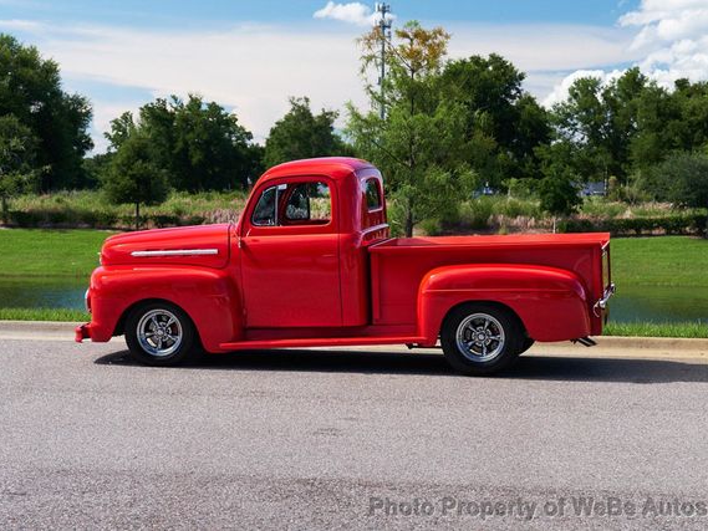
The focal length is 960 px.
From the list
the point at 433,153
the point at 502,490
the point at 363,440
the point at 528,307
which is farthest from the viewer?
the point at 433,153

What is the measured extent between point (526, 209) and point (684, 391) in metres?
37.2

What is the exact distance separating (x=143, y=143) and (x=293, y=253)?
144 ft

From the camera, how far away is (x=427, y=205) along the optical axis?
35.0m

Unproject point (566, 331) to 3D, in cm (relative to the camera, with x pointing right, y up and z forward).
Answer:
(196, -61, 887)

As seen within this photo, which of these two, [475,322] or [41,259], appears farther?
[41,259]

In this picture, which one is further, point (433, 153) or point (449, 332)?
point (433, 153)

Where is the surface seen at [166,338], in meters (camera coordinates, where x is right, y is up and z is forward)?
(-1.93, -0.76, 9.91)

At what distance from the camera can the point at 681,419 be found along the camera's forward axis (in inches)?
292

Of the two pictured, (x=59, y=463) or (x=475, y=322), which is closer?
(x=59, y=463)

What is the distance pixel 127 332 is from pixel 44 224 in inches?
1656

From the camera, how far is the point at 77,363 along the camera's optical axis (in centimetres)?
999

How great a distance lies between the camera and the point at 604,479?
19.2ft

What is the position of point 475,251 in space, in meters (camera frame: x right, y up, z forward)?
(1.16, 0.13, 9.21)

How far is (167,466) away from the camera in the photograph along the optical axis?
6098 mm

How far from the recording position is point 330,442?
265 inches

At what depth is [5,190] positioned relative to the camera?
40172 millimetres

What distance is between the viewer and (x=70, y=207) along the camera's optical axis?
5120 centimetres

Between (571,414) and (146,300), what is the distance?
4525 millimetres

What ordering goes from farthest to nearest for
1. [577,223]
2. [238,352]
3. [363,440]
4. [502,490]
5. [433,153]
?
[577,223] > [433,153] > [238,352] > [363,440] > [502,490]

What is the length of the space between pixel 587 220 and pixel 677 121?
34.0 metres

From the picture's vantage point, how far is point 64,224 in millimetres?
49483

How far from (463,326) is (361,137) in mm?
26180
